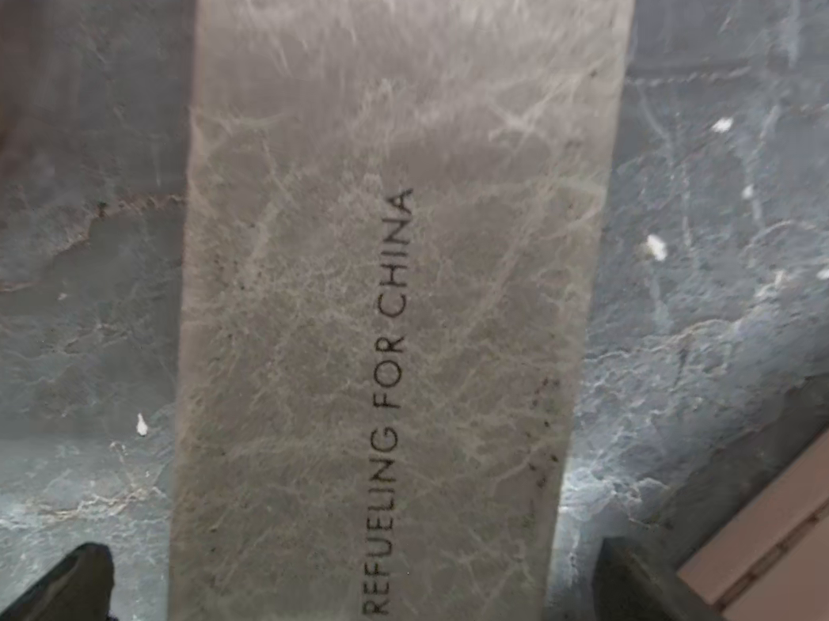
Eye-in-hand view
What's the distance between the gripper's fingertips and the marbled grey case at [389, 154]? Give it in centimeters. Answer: Measured from the fingertips, the marbled grey case at [389, 154] is 7.0 centimeters away.
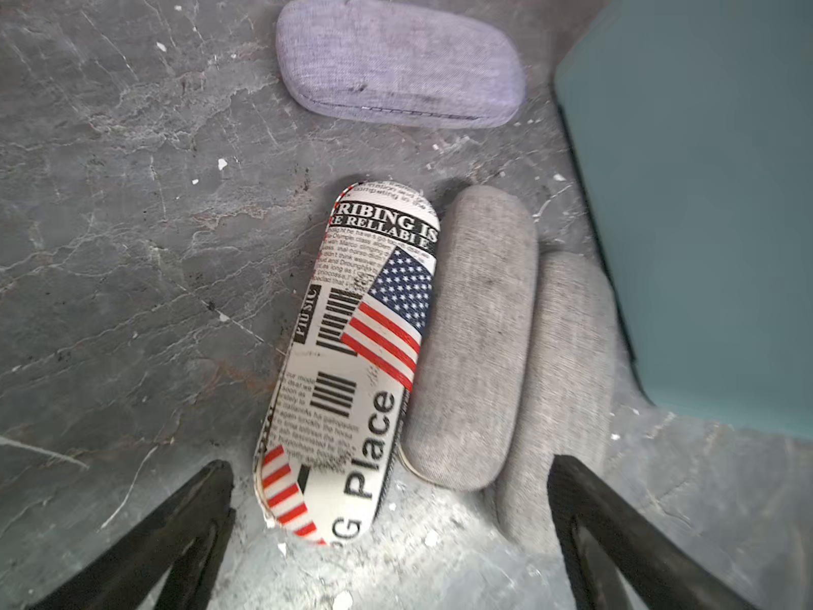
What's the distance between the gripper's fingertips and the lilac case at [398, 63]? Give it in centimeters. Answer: Measured from the fingertips, the lilac case at [398, 63] is 19.5 centimeters away.
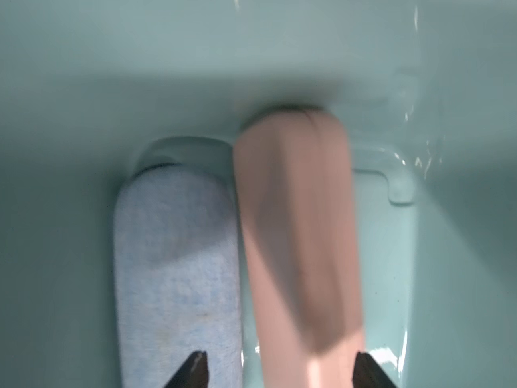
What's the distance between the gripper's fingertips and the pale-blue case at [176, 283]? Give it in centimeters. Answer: Measured from the fingertips, the pale-blue case at [176, 283] is 6.5 centimeters away.
